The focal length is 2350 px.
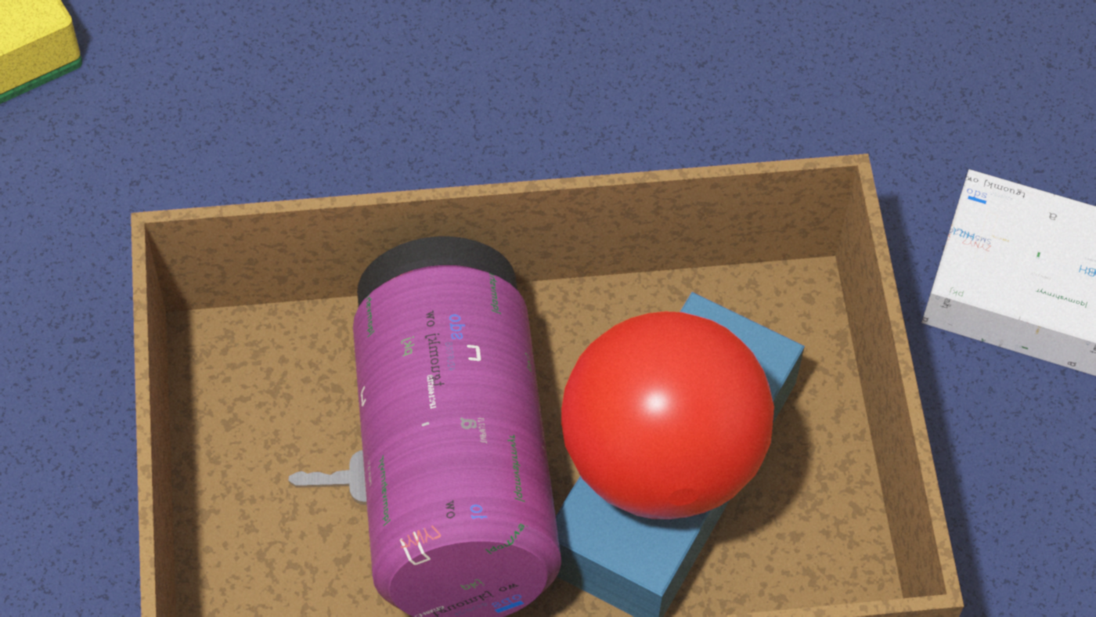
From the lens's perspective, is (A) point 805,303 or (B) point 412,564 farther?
(A) point 805,303

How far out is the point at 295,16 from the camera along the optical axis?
1.082m

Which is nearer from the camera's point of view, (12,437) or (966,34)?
(12,437)

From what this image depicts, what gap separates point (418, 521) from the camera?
0.863 meters

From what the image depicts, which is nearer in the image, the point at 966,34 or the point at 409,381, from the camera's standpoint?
the point at 409,381

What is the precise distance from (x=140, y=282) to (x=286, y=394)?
0.090m

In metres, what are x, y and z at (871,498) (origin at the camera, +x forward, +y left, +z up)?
(0.964, -0.133, -0.078)

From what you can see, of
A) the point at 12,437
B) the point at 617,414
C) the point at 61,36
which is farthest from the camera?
the point at 61,36

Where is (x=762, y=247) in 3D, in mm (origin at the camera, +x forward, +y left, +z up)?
(1008, -92, 26)

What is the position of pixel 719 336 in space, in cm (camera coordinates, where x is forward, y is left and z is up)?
(87.8, -6.4, -1.0)

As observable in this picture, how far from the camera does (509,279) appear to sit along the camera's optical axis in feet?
3.128

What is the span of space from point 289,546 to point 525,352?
12.5cm

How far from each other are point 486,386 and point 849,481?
0.551ft

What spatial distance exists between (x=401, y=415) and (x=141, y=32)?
11.00 inches

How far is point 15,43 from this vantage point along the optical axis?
1029mm

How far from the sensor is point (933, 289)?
986 mm

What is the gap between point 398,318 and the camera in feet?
3.021

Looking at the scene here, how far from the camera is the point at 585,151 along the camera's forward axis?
3.441 feet

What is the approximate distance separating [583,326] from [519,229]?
0.056 m

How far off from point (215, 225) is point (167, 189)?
0.320 feet

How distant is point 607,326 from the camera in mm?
1001

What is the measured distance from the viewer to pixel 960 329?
1.002m

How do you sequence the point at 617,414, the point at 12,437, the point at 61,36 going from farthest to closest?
the point at 61,36 → the point at 12,437 → the point at 617,414
